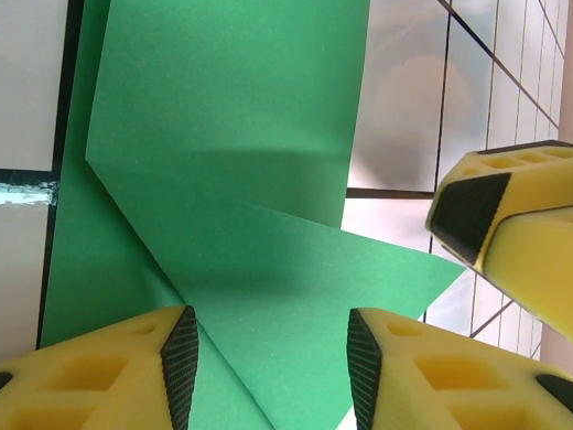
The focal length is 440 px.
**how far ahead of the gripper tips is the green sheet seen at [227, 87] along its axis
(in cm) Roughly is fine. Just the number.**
4

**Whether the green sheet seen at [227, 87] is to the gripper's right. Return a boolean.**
False

